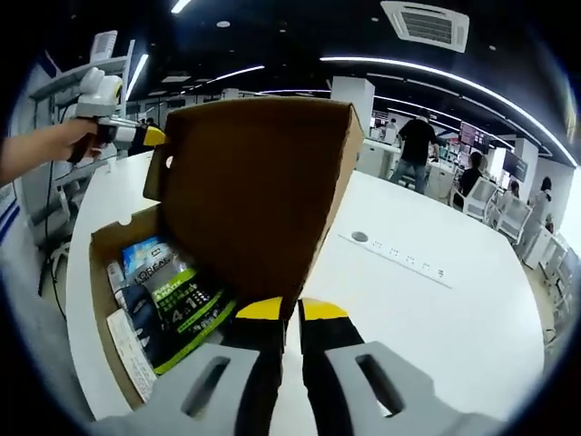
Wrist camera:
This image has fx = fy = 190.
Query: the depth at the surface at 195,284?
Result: 186 mm.
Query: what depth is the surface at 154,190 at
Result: 264 mm.
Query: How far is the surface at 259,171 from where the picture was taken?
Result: 180 mm.
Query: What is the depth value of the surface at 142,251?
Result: 252 mm.
